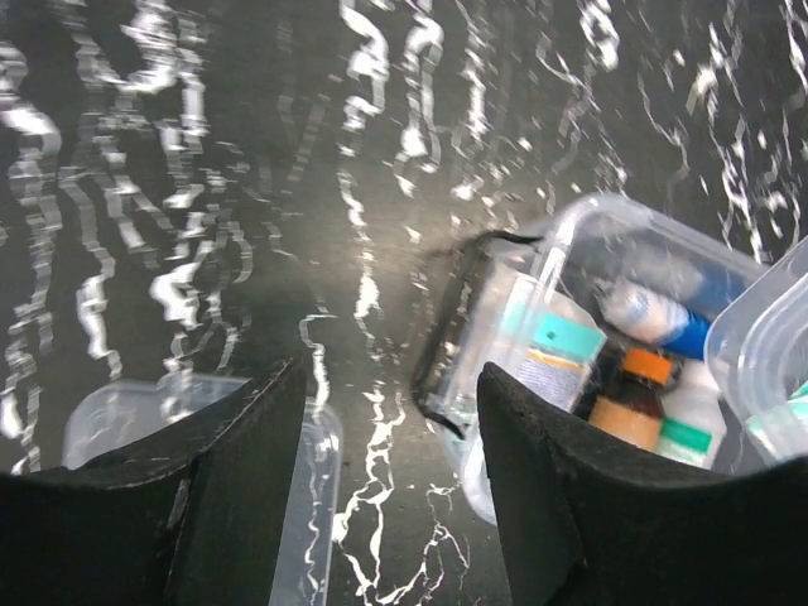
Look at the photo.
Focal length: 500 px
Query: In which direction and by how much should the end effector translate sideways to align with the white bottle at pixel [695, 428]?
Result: Right by 20.3 cm
